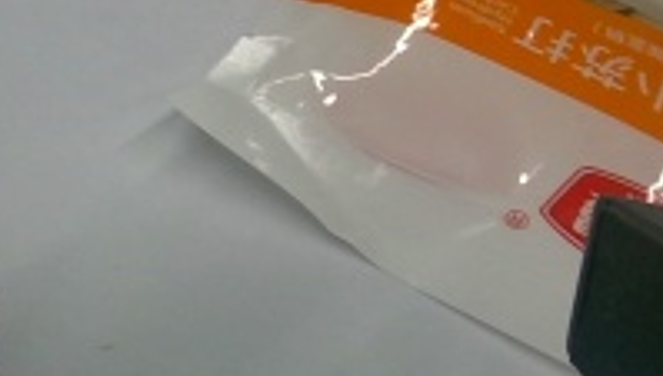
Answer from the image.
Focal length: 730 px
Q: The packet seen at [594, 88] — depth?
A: about 18.1 centimetres
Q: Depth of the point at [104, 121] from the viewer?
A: about 16.6 centimetres
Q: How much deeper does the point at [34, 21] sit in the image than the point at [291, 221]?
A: about 2.7 centimetres
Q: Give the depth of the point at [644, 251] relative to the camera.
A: about 9.1 centimetres
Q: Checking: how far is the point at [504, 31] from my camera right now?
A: about 18.6 centimetres
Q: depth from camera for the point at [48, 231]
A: about 14.4 centimetres
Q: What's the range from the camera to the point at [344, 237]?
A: about 15.7 centimetres
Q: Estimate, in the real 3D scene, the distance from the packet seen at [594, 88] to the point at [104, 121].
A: about 11.5 centimetres
